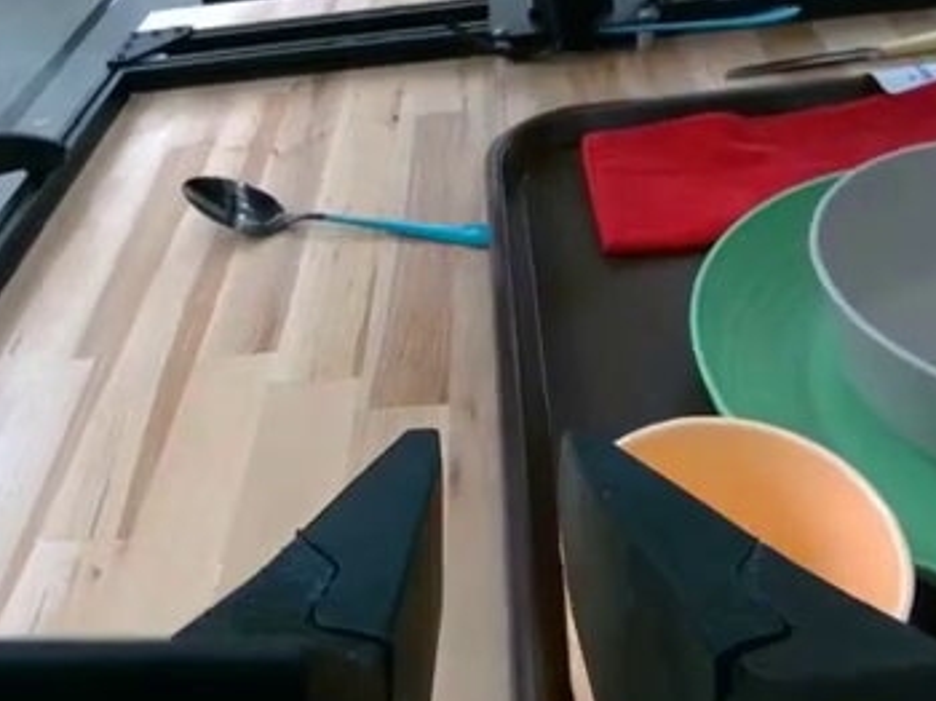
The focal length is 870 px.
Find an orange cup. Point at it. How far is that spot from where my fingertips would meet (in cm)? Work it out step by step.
Where the fingertips would meet: at (514, 478), depth ≈ 11.0 cm
Orange cup: at (768, 480), depth ≈ 25.6 cm
Forward = object depth − fingertip depth = 25.6 − 11.0 = 14.6 cm
Right of the fingertips ≈ 8.9 cm
Down from the fingertips ≈ 2.6 cm
Total distance = √(forward² + right² + down²) = √(14.6² + 8.9² + 2.6²) = 17.3 cm
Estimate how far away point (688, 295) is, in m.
0.44
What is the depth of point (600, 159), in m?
0.53
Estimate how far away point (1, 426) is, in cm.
43.5
